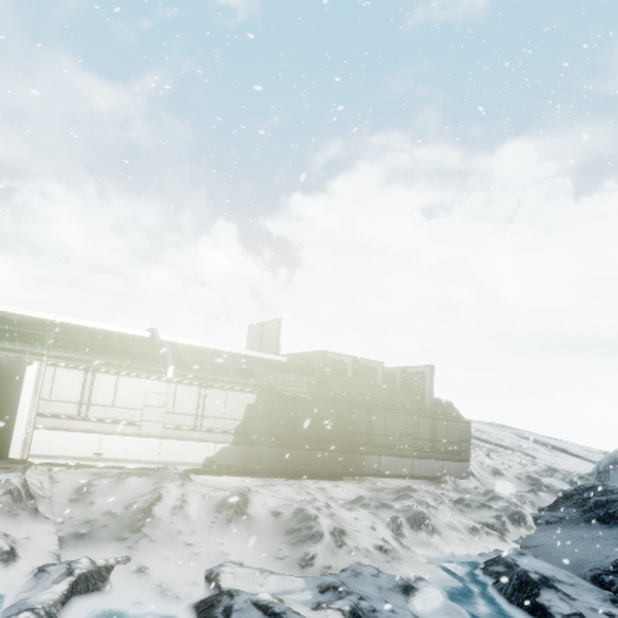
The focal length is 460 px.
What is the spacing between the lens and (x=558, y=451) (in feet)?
154

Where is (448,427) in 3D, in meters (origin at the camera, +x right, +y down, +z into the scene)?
(5.99, 5.35, 21.03)

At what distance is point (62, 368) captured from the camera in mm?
12282

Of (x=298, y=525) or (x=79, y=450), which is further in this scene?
(x=79, y=450)

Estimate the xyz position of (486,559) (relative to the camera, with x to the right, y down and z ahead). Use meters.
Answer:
(4.53, 6.63, 12.45)

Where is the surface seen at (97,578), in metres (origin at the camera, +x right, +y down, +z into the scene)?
(-3.46, 4.42, 6.94)

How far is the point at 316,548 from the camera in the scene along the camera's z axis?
9718mm

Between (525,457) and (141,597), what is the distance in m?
36.7

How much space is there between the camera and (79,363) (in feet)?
42.2

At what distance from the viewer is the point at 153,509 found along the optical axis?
947cm

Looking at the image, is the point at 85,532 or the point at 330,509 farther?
the point at 330,509

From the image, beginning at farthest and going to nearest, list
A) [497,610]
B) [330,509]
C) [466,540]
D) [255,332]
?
1. [255,332]
2. [466,540]
3. [330,509]
4. [497,610]

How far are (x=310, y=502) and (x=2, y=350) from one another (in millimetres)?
9319

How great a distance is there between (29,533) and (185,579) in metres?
3.16

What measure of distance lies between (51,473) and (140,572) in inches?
217

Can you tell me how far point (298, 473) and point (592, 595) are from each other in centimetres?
864

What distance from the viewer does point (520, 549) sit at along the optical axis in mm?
13813

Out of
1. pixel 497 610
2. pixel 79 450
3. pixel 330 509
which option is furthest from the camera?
pixel 79 450

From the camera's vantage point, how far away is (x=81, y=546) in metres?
8.14

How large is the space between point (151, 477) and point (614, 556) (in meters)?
12.1

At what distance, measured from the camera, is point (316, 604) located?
23.5ft

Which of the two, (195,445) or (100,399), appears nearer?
(100,399)

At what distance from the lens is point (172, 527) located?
30.1 feet
